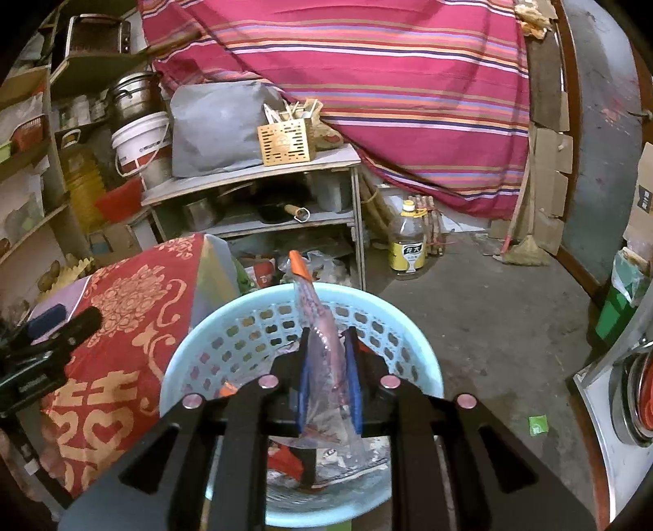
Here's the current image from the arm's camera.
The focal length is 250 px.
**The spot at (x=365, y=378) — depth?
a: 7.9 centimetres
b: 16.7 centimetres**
a

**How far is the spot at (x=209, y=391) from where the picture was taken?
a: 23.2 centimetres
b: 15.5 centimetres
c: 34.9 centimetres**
a

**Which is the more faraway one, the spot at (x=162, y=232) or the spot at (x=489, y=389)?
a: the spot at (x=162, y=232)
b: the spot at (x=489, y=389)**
a

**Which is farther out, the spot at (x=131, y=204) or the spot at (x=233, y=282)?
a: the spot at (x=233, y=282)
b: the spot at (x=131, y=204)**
b

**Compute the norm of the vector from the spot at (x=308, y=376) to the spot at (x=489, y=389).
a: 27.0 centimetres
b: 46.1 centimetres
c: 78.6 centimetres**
c

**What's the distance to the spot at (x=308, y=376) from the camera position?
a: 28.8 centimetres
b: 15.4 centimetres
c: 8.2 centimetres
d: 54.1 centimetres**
c

